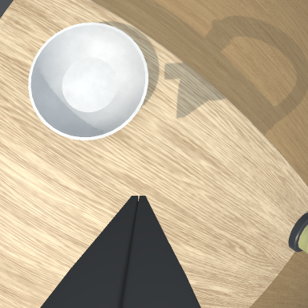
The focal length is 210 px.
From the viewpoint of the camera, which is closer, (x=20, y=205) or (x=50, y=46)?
(x=50, y=46)

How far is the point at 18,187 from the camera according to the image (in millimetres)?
217

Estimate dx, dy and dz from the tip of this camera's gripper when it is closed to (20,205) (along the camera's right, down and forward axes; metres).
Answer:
(-0.162, 0.035, 0.099)

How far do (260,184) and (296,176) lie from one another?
0.097 meters

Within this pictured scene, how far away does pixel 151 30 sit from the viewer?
0.919 meters

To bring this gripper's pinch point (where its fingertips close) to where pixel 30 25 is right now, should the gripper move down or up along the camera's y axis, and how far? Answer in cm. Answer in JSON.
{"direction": "up", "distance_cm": 18.8}

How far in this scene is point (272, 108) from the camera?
115.6 cm

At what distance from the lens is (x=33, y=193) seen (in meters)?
0.223

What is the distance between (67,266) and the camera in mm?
248

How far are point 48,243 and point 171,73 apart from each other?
27.4cm

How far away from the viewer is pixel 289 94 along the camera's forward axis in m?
1.177

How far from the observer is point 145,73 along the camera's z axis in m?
0.194

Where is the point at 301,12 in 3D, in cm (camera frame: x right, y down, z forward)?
(123.2, -117.6, 112.0)

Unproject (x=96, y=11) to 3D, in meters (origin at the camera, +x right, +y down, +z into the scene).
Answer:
(-0.070, -0.174, 0.205)

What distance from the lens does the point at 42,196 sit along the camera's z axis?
226 mm

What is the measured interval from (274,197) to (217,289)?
0.200 metres

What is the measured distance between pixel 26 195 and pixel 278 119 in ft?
4.587

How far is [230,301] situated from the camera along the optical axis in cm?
33.9

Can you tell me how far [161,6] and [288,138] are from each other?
3.828 feet

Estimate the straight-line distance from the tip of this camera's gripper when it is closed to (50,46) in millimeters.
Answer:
178

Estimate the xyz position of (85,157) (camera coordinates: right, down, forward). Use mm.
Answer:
(-80, 4, 232)

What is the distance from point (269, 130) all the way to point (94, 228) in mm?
1251
